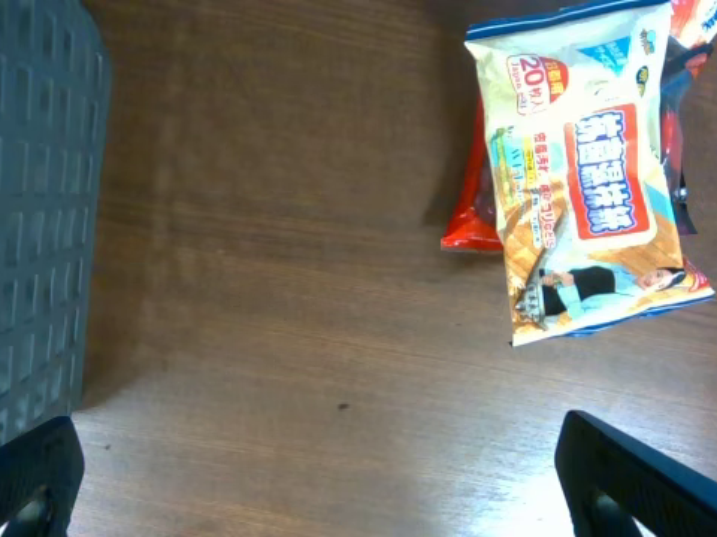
**Question:** What's the z-distance of pixel [160, 190] from the camera?
**Answer:** I'd estimate 14.7 inches.

**Question:** How far away from the viewer does pixel [129, 337] sit?
**Answer:** That's 15.3 inches.

**Question:** depth of pixel [256, 316]
**Answer:** Looks like 15.4 inches.

**Question:** How far from the camera would you say pixel [332, 61] is?
**Answer:** About 14.6 inches from the camera.

**Question:** Depth reading at pixel [160, 85]?
**Answer:** Approximately 14.4 inches.

**Question:** Depth to pixel [375, 479], please.
**Answer:** Looks like 16.4 inches.

**Question:** If I'm looking through this camera, how far away is pixel [475, 336]?
**Answer:** 16.0 inches.

